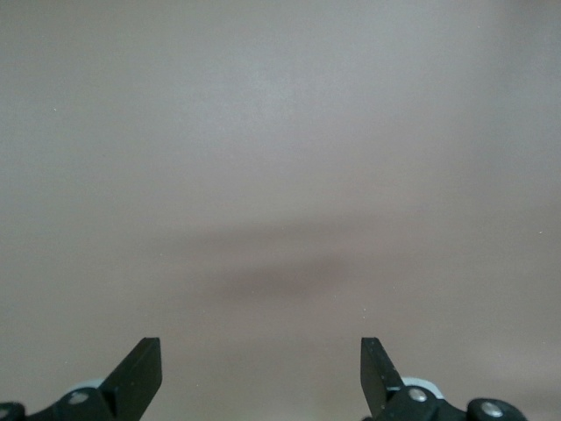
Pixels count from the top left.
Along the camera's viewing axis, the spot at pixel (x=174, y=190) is 56.3 centimeters out.
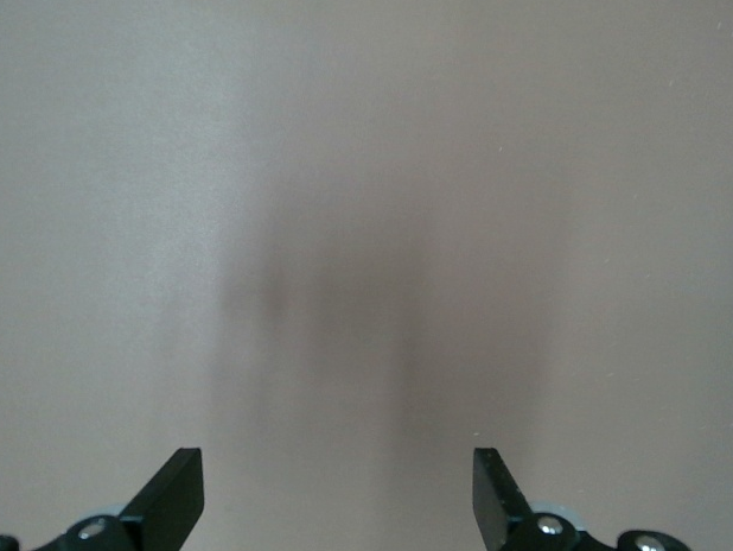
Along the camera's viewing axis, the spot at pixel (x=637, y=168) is 35.6 centimeters out.
